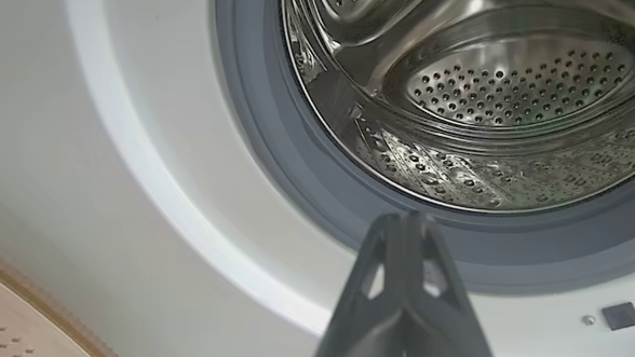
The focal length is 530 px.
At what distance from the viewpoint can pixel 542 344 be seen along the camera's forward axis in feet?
1.294

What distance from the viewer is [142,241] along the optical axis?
17.01 inches

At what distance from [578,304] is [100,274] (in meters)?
0.379

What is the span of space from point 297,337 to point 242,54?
23.0cm

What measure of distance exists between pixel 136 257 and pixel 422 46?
0.438m

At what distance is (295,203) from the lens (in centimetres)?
39.5

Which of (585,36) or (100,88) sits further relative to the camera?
(585,36)

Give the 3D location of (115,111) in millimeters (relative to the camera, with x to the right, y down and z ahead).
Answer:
(-130, -43, 379)

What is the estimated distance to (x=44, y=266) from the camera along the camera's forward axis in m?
0.485

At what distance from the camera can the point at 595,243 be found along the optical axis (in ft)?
1.139

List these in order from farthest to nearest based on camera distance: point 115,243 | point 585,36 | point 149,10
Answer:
point 585,36 > point 115,243 > point 149,10

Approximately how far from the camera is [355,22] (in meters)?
0.708

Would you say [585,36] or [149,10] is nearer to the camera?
[149,10]

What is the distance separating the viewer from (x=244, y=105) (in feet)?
1.178

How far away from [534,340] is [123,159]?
1.077ft

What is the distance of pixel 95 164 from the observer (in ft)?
1.317

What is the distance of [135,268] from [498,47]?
0.489 m

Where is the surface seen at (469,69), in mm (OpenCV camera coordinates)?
(198, -144, 689)

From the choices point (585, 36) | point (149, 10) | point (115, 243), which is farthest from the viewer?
point (585, 36)

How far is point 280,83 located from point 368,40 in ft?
1.196

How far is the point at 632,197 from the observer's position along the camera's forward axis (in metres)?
0.355

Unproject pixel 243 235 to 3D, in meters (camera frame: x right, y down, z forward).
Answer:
(-0.055, 0.044, 0.424)

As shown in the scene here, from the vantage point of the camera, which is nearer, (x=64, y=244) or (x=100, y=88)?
(x=100, y=88)
